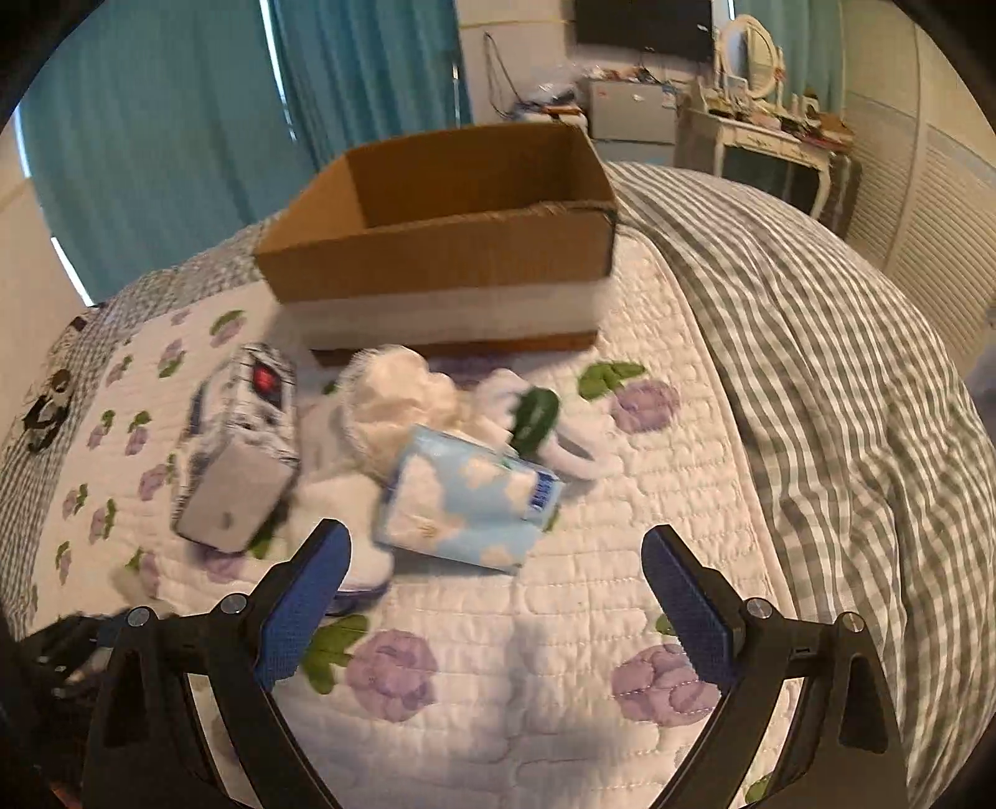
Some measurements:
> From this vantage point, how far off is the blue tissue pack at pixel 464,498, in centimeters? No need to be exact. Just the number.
16
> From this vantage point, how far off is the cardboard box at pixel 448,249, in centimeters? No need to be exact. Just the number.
19
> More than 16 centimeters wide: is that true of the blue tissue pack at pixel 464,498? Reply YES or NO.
NO
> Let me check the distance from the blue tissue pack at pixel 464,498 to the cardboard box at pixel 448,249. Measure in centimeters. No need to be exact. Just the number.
12
